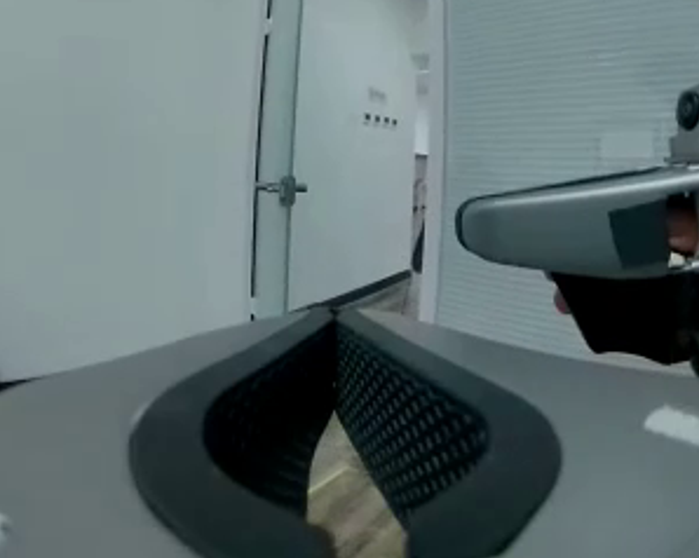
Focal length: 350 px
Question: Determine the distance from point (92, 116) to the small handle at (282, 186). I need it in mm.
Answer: 947 mm

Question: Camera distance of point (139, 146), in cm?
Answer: 122 cm

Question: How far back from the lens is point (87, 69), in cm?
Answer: 97 cm

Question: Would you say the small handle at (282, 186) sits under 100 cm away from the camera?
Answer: yep

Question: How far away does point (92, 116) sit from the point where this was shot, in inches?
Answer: 41 in

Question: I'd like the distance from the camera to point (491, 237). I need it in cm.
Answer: 15 cm

